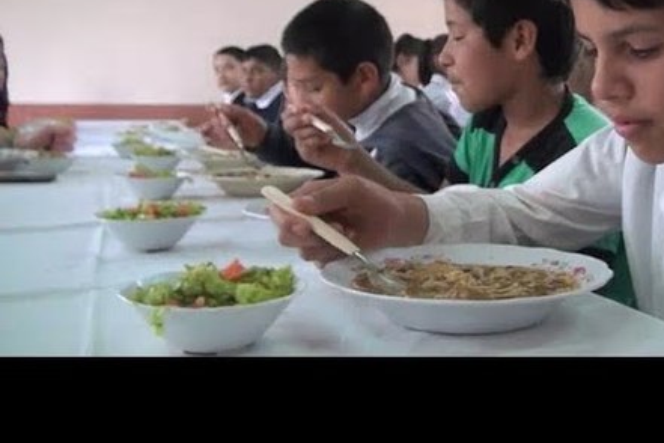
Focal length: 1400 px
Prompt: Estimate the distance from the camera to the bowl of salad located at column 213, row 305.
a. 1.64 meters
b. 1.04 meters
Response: b.

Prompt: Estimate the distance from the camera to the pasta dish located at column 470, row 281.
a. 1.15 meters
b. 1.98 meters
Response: a.

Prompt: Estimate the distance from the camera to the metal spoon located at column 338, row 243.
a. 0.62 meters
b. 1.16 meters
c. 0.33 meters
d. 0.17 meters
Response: b.

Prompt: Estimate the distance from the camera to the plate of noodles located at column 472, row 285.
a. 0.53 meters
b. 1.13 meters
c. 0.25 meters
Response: b.

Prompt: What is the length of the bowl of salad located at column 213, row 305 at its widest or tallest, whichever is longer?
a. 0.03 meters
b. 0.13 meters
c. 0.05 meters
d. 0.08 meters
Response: b.

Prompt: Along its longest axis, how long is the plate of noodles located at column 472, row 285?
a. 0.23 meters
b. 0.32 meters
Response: a.

